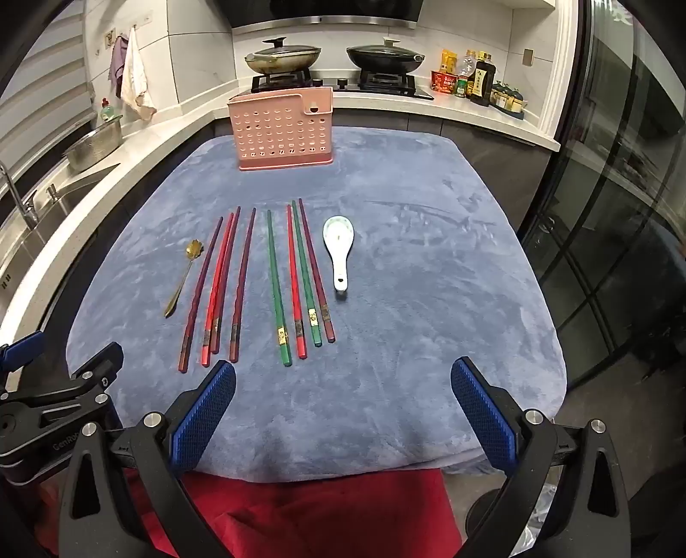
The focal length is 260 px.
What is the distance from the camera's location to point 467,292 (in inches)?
11.23

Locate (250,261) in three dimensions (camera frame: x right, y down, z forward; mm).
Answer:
(-116, -34, 312)

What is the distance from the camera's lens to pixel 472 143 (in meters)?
0.772

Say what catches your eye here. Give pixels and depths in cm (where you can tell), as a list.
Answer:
- glass door (621, 214)
- pink perforated utensil holder (281, 128): 39.7 cm
- blue-grey cloth (428, 322): 26.2 cm
- white ceramic spoon (340, 249): 31.2 cm
- gold spoon (193, 250): 31.5 cm

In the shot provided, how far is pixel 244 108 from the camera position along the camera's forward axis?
356 millimetres

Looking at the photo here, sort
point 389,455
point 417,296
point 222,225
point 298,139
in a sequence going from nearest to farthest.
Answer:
point 389,455
point 417,296
point 222,225
point 298,139

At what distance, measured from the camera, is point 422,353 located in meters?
0.240

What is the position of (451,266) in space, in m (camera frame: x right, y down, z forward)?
(0.132, -0.028, 0.310)

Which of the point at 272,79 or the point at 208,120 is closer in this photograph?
the point at 208,120

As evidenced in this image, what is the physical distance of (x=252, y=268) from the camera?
11.99 inches

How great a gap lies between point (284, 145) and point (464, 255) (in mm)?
357

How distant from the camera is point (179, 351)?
0.236 metres

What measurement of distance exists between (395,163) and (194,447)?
0.525 metres

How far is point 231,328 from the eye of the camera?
0.256m

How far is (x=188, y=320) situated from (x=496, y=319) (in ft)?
1.127

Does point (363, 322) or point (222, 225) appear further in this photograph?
point (222, 225)

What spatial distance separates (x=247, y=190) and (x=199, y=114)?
57.5 cm

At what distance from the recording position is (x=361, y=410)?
0.208 m
